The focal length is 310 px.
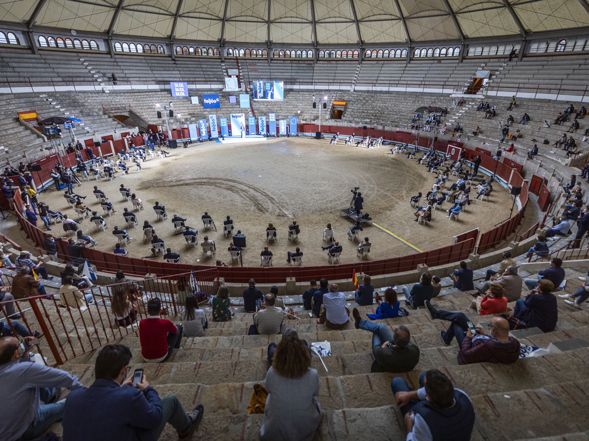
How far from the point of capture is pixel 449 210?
56.3 ft

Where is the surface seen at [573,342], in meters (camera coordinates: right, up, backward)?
(4.56, -2.00, -5.17)

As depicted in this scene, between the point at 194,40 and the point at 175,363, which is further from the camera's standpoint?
the point at 194,40

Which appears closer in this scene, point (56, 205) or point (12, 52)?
point (56, 205)

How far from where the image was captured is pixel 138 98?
39.7 m

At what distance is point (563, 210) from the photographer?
14381 mm

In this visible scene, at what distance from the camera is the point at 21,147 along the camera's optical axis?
2350 cm

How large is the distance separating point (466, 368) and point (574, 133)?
2806 centimetres

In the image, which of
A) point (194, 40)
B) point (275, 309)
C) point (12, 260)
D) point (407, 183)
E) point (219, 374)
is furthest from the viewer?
point (194, 40)

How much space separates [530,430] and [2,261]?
43.8 feet

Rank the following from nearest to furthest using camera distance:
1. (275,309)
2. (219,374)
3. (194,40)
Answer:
1. (219,374)
2. (275,309)
3. (194,40)

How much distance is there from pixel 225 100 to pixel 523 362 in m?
47.3

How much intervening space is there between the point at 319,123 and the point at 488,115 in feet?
64.5

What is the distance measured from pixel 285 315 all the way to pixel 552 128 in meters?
29.3

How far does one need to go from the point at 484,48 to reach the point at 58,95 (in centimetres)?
5010

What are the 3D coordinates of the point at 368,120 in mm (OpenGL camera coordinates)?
(9777, 13282, -41732)

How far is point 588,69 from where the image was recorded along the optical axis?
97.6 feet

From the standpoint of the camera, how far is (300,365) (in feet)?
10.3

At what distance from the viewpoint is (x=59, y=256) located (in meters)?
12.5

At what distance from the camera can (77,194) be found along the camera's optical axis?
20120mm

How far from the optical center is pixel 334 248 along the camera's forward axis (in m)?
12.7

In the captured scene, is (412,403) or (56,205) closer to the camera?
(412,403)

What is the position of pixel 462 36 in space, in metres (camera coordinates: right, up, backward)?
(21.48, 23.63, -40.39)
